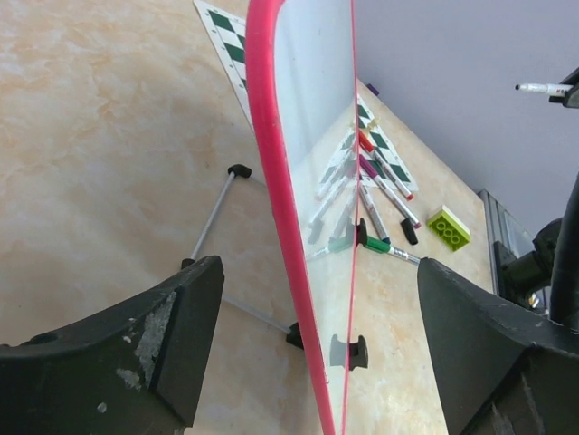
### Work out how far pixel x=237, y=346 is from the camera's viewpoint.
29.1 cm.

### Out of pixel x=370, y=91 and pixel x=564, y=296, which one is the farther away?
Pixel x=370, y=91.

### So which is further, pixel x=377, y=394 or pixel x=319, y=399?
Pixel x=377, y=394.

